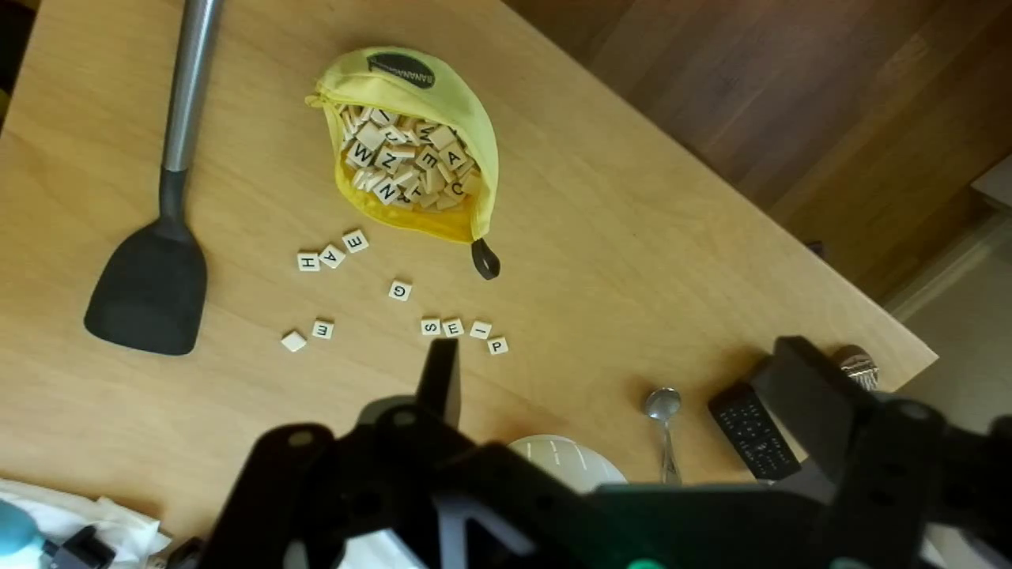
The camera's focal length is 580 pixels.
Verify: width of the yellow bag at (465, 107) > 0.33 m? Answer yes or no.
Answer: No
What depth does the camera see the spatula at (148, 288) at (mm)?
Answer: 531
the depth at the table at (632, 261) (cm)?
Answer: 57.8
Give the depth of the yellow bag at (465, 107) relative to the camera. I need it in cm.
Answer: 45.4
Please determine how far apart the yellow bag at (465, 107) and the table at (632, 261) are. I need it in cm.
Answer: 23.1
